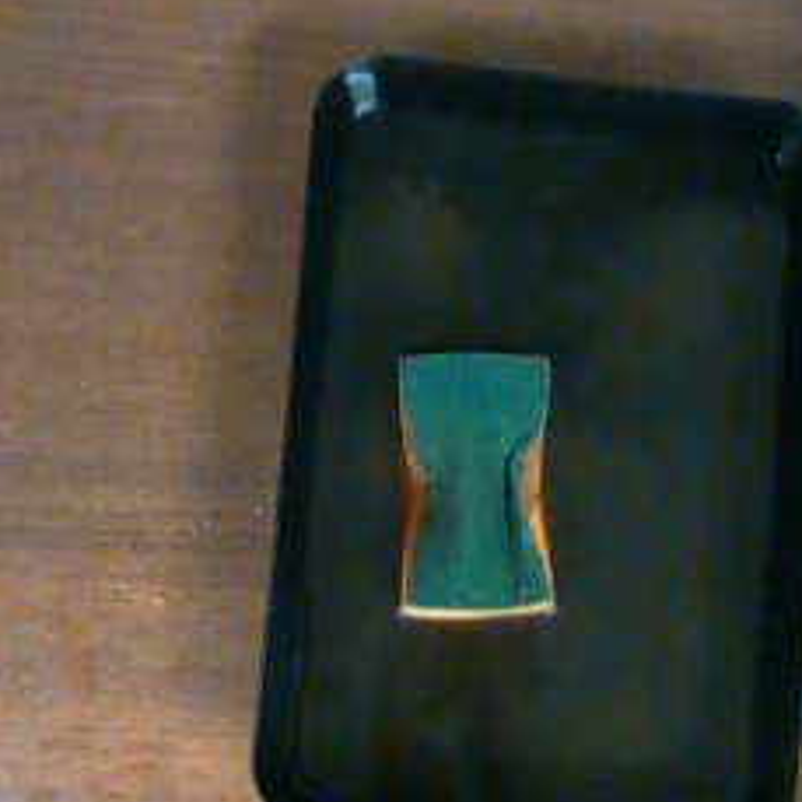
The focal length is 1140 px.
Is this statement false or true: the black tray at (569, 222) is larger than the green sponge at (474, 397) in real life?
=> true
Would recording the width of the green sponge at (474, 397) in place of the width of the black tray at (569, 222) overestimate or underestimate the true width of the black tray at (569, 222)?
=> underestimate
If the black tray at (569, 222) were nudged away from the picture's centre line, which way would it travel, left or right?
=> right
